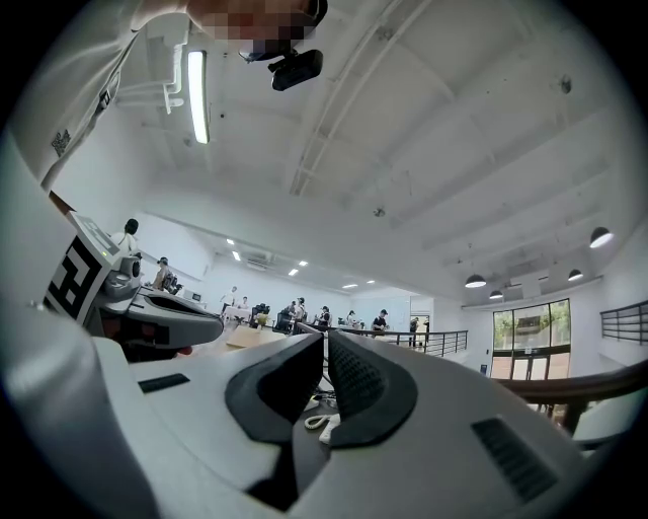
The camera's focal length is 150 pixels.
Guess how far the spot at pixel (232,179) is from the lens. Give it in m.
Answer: 2.60 meters
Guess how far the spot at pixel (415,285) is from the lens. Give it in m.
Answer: 4.08 meters
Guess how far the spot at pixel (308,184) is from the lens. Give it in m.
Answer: 2.86 meters
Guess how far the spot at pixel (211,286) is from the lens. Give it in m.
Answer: 5.24 meters
